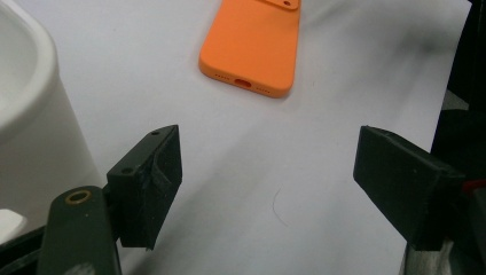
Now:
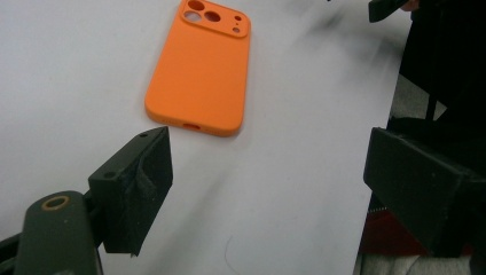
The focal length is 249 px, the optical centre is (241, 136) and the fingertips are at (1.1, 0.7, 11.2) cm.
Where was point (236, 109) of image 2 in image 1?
[287, 71]
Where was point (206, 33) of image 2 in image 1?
[259, 4]
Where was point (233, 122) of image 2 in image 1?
[284, 82]
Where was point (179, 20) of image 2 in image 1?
out of view
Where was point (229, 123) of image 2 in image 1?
[280, 83]
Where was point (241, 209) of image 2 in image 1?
[289, 165]
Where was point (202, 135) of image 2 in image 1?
[252, 94]
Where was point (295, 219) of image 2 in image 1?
[344, 183]
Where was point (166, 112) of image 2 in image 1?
[220, 66]
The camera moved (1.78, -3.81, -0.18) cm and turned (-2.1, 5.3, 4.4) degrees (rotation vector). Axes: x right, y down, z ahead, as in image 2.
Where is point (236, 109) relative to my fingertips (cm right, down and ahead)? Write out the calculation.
In image 1: (287, 71)
Lens distortion: small
Corrected for the turn = (287, 71) rotated by (2.1, -5.3, -4.4) degrees = (258, 60)
Parallax in y = 60 − 109 = -49 px
Pixels from centre = 60 − 136 = -76 px
Depth = (focal length × move down − pixels from centre × move ahead) ÷ parallax = (249 × (-3.81) − (-76) × (-0.18)) ÷ (-49) = (-948.69 − 13.68) ÷ (-49) = -962.37 ÷ (-49) = 19.6 cm
Right of the camera = (x − centre x) × depth ÷ focal length = (236 − 241) × 19.6 ÷ 249 = -0.4 cm
Down from the camera = (y − centre y) × depth ÷ focal length = (109 − 136) × 19.6 ÷ 249 = -2.1 cm
Offset = (right, down, depth) − fingertips = (-0.4, -2.1, 19.6) − (1.1, 0.7, 11.2) = (-1.5, -2.8, 8.4) cm
Would the fingertips close on that exact spot? no
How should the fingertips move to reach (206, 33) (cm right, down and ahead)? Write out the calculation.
In image 1: (259, 4)
Lens distortion: small
Corrected for the turn = (259, 4) rotated by (2.1, -5.3, -4.4) degrees = (225, -8)
Parallax in y = -8 − 33 = -41 px
Pixels from centre = -8 − 136 = -144 px
Depth = (focal length × move down − pixels from centre × move ahead) ÷ parallax = (249 × (-3.81) − (-144) × (-0.18)) ÷ (-41) = (-948.69 − 25.92) ÷ (-41) = -974.61 ÷ (-41) = 23.8 cm
Right of the camera = (x − centre x) × depth ÷ focal length = (206 − 241) × 23.8 ÷ 249 = -3.3 cm
Down from the camera = (y − centre y) × depth ÷ focal length = (33 − 136) × 23.8 ÷ 249 = -9.8 cm
Offset = (right, down, depth) − fingertips = (-3.3, -9.8, 23.8) − (1.1, 0.7, 11.2) = (-4.4, -10.5, 12.6) cm
Would the fingertips close on that exact spot? no
